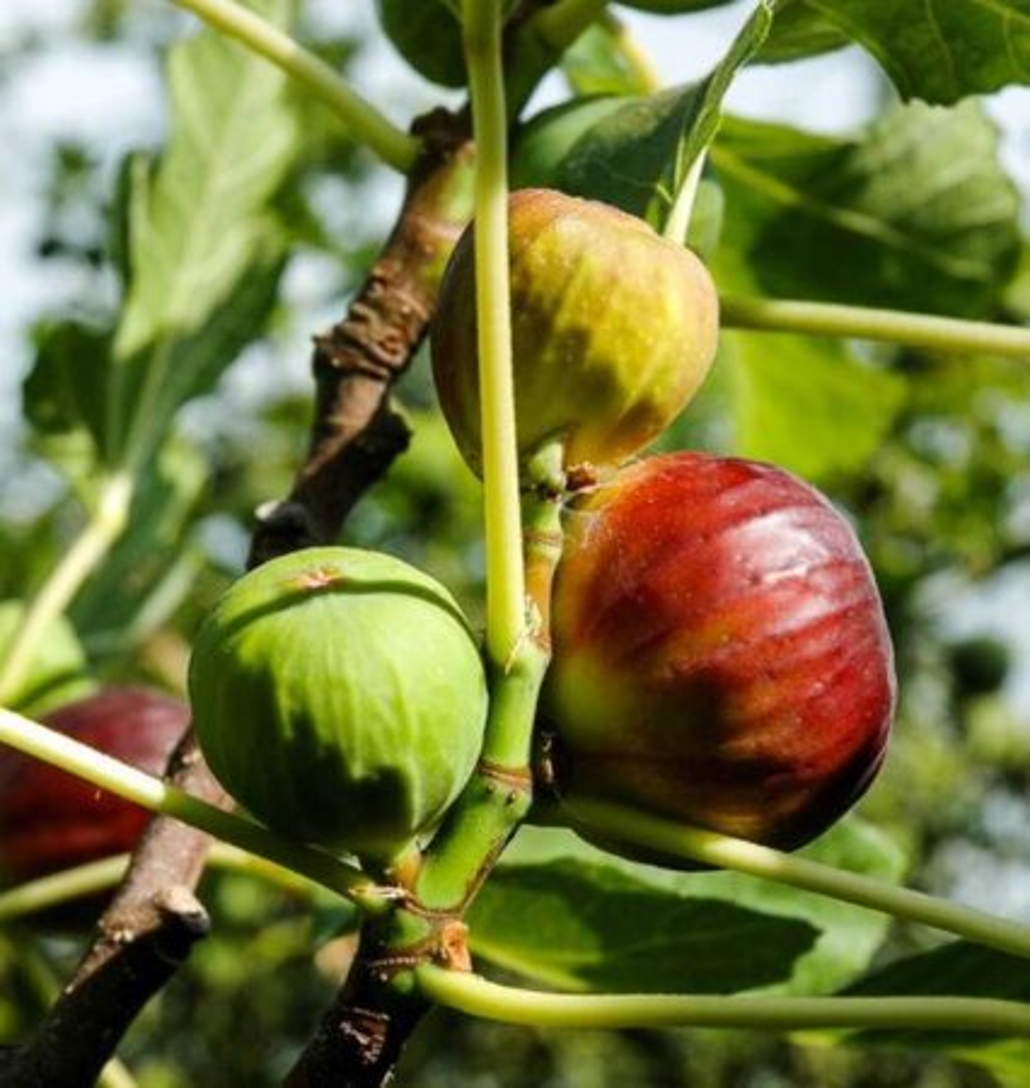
Query: I'd like the distance from the camera to the partially hidden red fig located at <716, 651>. I need it in inches. Return JSON.
Result: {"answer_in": 17.8}
Query: I'd like the distance from the camera to the young green stem located at <504, 724>. I need it in inches. Return JSON.
Result: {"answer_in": 17.4}
Query: How much distance separates the camera from the fruit cluster? I need it in inches. Return JSON.
Result: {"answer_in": 17.9}
Query: How far is the young green stem located at <504, 724> from the partially hidden red fig located at <716, 651>? I need it in inches. Return JSON.
Result: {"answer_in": 1.2}
